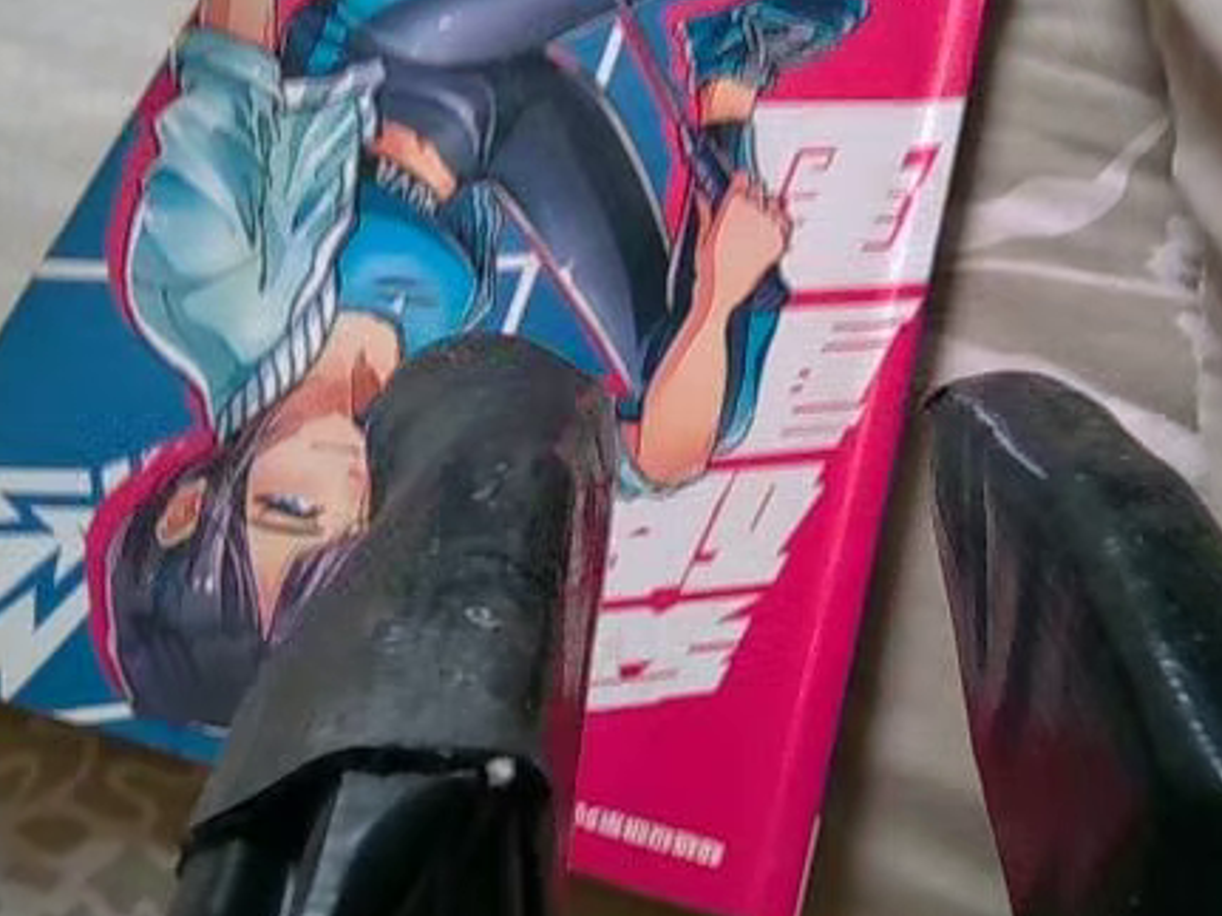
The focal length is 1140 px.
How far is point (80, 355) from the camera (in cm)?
18.4
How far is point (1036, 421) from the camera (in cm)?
8.8
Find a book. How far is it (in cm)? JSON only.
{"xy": [602, 86], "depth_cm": 22.8}
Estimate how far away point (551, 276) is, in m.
0.208
